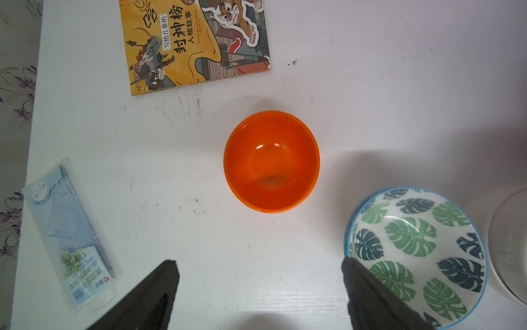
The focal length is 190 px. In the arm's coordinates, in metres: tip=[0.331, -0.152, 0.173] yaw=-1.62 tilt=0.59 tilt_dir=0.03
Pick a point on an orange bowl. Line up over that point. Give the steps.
Orange bowl: at (271, 157)
Where the gripper would land: (267, 216)
Error right in the image ≈ 0.007 m
Error up in the image ≈ 0.076 m
Image right, in the arm's axes = (cos(yaw), sin(yaw)) = (cos(-1.62), sin(-1.62)) = (-0.049, -0.999)
Image up, in the arm's axes = (-sin(yaw), cos(yaw)) = (0.999, -0.049)
Move = error right × image right + error up × image up = 0.007 × (-0.049, -0.999) + 0.076 × (0.999, -0.049) = (0.076, -0.011) m
New position = tip + move = (0.331, -0.152) + (0.076, -0.011) = (0.407, -0.163) m
Distance to move = √(0.076² + (-0.011)²) = 0.077 m
Lined up before moving (within 0.02 m)? 0.077 ≥ 0.02, so no
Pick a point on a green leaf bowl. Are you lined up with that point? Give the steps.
Green leaf bowl: at (412, 237)
Where the gripper would land: (267, 216)
Error right in the image ≈ 0.173 m
Error up in the image ≈ -0.019 m
Image right, in the arm's axes = (cos(yaw), sin(yaw)) = (cos(-1.62), sin(-1.62)) = (-0.049, -0.999)
Image up, in the arm's axes = (-sin(yaw), cos(yaw)) = (0.999, -0.049)
Move = error right × image right + error up × image up = 0.173 × (-0.049, -0.999) + (-0.019) × (0.999, -0.049) = (-0.027, -0.172) m
New position = tip + move = (0.331, -0.152) + (-0.027, -0.172) = (0.304, -0.324) m
Distance to move = √((-0.027)² + (-0.172)²) = 0.174 m
Lined up (within 0.02 m)? 0.174 ≥ 0.02, so no
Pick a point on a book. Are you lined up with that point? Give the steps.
Book: at (193, 41)
Where the gripper would land: (267, 216)
Error right in the image ≈ -0.116 m
Error up in the image ≈ 0.254 m
Image right, in the arm's axes = (cos(yaw), sin(yaw)) = (cos(-1.62), sin(-1.62)) = (-0.049, -0.999)
Image up, in the arm's axes = (-sin(yaw), cos(yaw)) = (0.999, -0.049)
Move = error right × image right + error up × image up = -0.116 × (-0.049, -0.999) + 0.254 × (0.999, -0.049) = (0.259, 0.103) m
New position = tip + move = (0.331, -0.152) + (0.259, 0.103) = (0.590, -0.049) m
Distance to move = √(0.259² + 0.103²) = 0.279 m
Lined up (within 0.02 m)? 0.279 ≥ 0.02, so no
